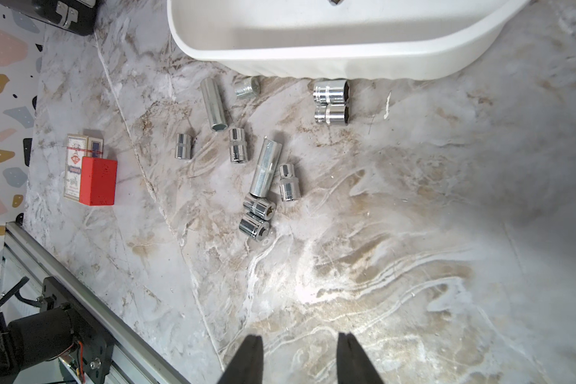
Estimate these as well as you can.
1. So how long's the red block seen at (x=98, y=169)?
59 millimeters
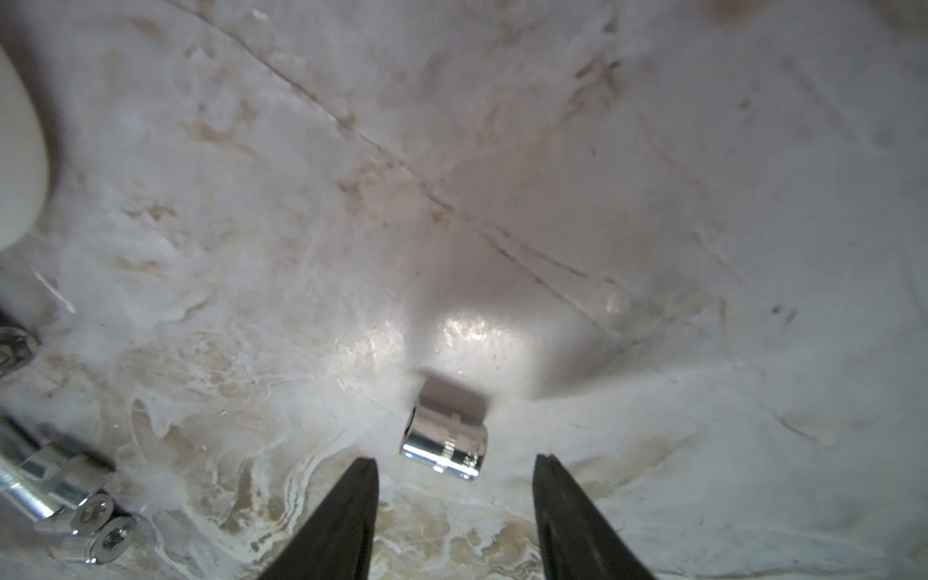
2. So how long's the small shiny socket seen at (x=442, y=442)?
26 millimeters
